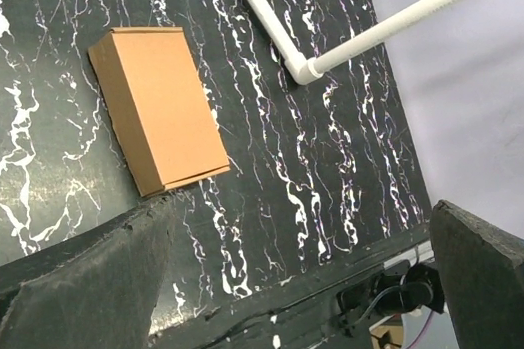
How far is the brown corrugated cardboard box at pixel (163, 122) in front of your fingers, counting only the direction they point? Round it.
Estimated 10 in.
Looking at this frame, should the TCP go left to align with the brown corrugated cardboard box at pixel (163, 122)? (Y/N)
Y
